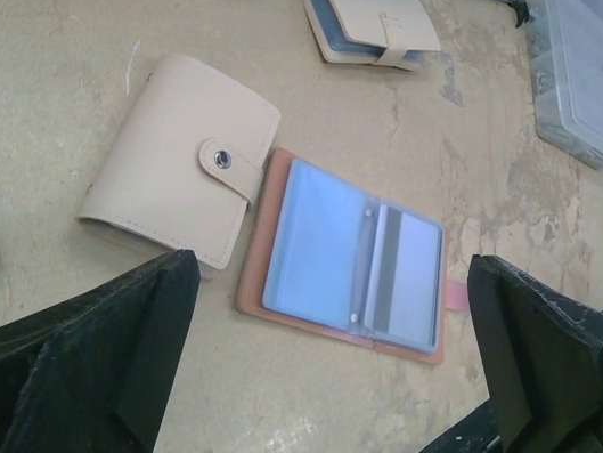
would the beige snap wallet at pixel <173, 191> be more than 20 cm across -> nope
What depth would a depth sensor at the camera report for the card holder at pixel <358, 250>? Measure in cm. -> 32.6
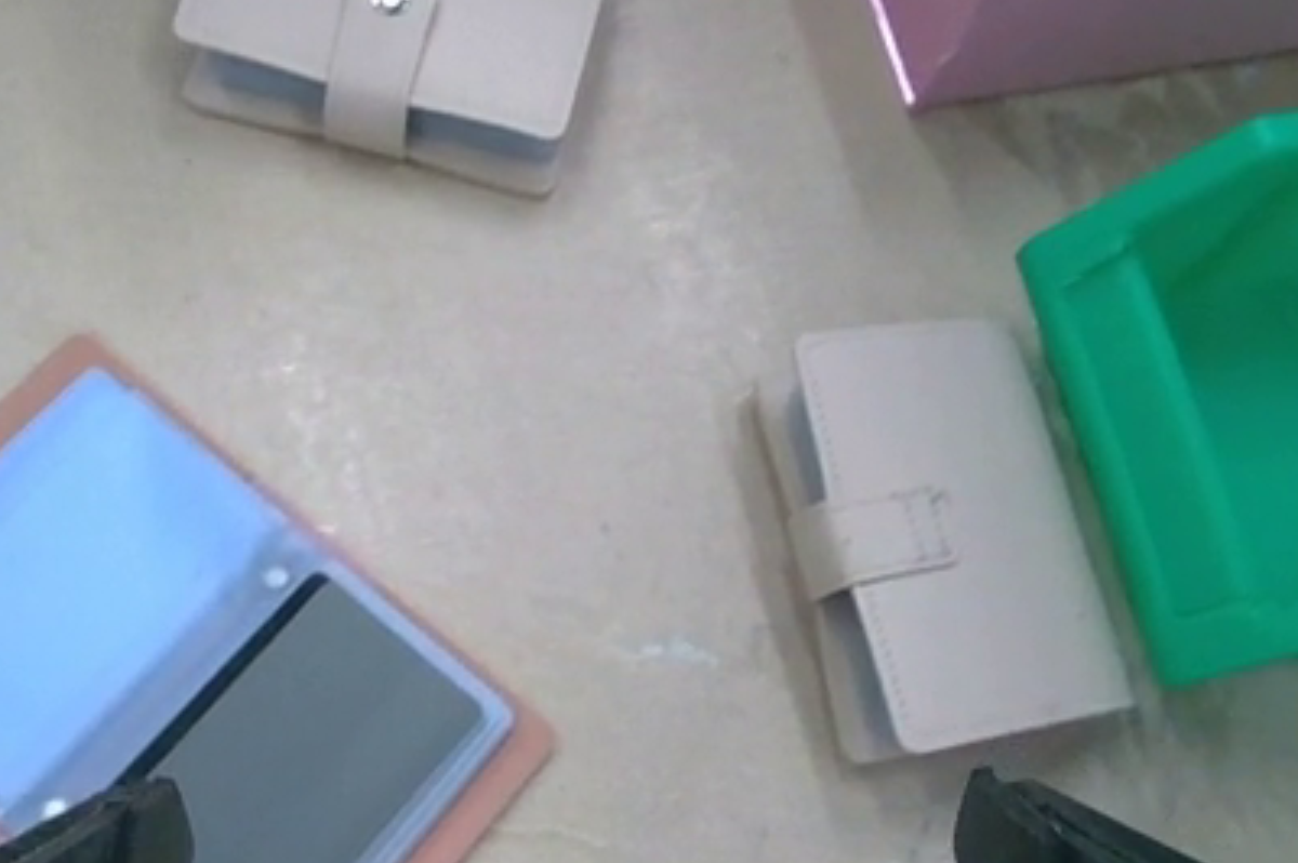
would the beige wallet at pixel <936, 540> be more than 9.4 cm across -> nope
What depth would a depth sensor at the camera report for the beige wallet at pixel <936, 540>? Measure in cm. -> 33.7
